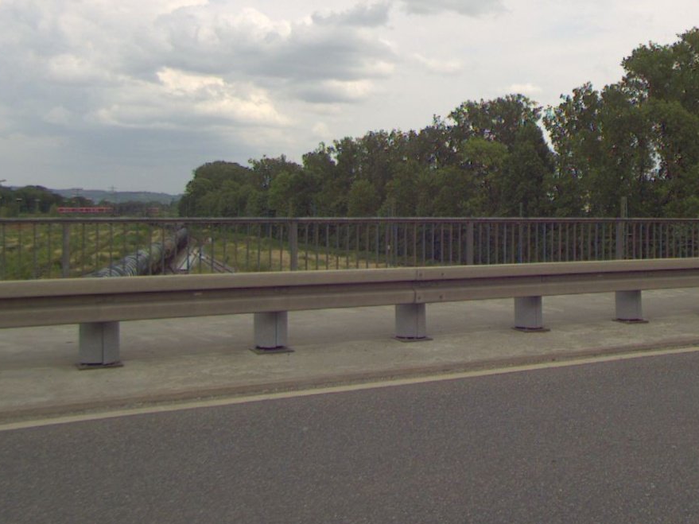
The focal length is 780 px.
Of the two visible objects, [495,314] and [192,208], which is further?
[192,208]

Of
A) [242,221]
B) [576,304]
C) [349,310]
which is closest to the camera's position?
[349,310]

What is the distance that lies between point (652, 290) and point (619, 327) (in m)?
2.69

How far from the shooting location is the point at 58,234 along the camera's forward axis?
866 centimetres

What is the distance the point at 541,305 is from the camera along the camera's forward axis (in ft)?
27.8

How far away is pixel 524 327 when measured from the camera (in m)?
7.28

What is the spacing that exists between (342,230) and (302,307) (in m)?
1.93

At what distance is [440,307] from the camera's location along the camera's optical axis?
27.5ft

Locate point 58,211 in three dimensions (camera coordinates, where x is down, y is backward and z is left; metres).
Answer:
(-0.52, -8.56, 2.99)

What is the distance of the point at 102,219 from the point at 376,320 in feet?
10.8

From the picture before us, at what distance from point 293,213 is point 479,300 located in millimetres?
2491

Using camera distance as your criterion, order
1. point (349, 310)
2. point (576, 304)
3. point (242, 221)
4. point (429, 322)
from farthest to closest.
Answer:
point (242, 221), point (576, 304), point (349, 310), point (429, 322)

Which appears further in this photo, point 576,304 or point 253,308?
point 576,304

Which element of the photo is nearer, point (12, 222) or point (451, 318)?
point (451, 318)

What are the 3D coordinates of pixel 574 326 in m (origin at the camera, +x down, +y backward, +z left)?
(0.60, -7.42, -2.17)

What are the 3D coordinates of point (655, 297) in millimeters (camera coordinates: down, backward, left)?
(432, -9256, -3737)

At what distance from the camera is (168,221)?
900 cm

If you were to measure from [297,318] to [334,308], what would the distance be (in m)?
0.73

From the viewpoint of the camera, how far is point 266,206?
9.44 meters

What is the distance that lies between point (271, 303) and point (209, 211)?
9.49ft

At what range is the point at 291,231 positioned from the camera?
31.5 ft

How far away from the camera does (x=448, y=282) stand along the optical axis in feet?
23.1

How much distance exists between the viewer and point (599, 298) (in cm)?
923
